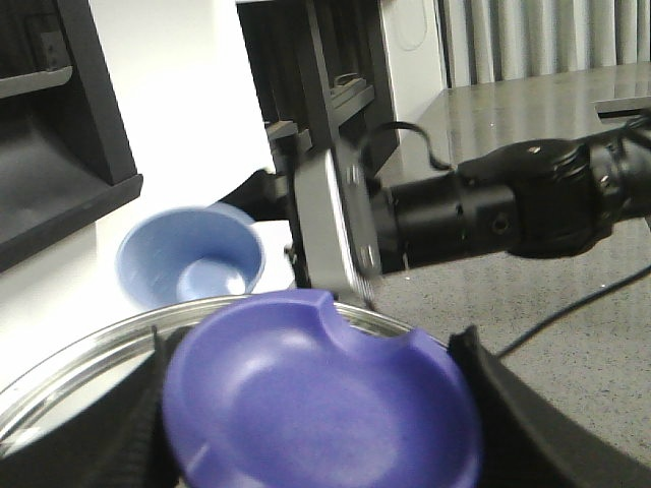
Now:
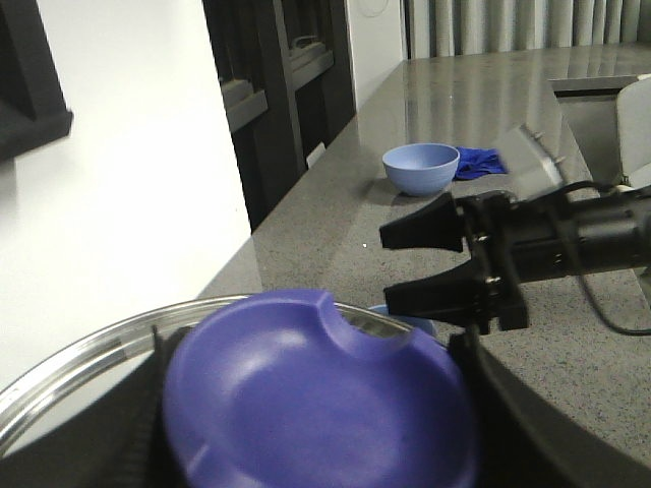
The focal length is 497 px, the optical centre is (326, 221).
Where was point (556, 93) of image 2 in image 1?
[601, 114]
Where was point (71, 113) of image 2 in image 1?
[141, 176]
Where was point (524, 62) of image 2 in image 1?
[567, 84]
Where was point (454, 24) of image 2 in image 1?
[493, 51]
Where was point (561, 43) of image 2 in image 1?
[605, 62]
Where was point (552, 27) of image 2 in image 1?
[595, 48]
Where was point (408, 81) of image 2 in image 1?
[449, 111]
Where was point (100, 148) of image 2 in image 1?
[164, 202]
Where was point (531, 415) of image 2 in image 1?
on the gripper
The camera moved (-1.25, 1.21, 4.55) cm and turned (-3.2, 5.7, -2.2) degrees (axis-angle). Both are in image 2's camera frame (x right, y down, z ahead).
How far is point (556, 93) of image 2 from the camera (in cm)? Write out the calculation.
In image 1: (601, 114)
Lens distortion: small
Without the rotation = (601, 114) rotated by (3.2, -5.7, 2.2) degrees = (547, 100)
Parallax in x = 547 - 556 = -9 px, too small to triangulate
Depth ≈ 173.8 cm
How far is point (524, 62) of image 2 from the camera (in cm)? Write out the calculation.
In image 1: (567, 84)
Lens distortion: small
Without the rotation = (567, 84) rotated by (3.2, -5.7, 2.2) degrees = (517, 68)
Parallax in x = 517 - 524 = -7 px, too small to triangulate
Depth ≈ 206.4 cm
